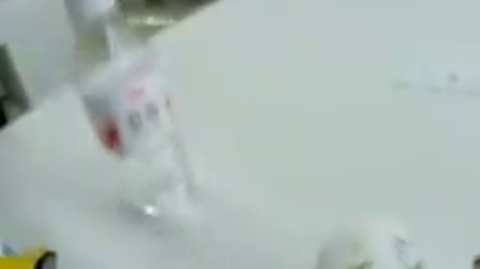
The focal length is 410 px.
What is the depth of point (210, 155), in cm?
36.2
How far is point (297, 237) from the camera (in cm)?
25.7
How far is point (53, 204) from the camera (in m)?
0.33
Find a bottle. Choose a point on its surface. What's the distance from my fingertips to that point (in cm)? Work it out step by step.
Where the fingertips would meet: at (291, 247), depth ≈ 12.8 cm
Bottle: at (119, 80), depth ≈ 25.1 cm
Forward = object depth - fingertip depth = 25.1 - 12.8 = 12.3 cm
Right of the fingertips ≈ -9.9 cm
Down from the fingertips ≈ -5.5 cm
Straight-line distance = sqrt(forward^2 + right^2 + down^2) = sqrt(12.3^2 + (-9.9)^2 + (-5.5)^2) = 16.7 cm
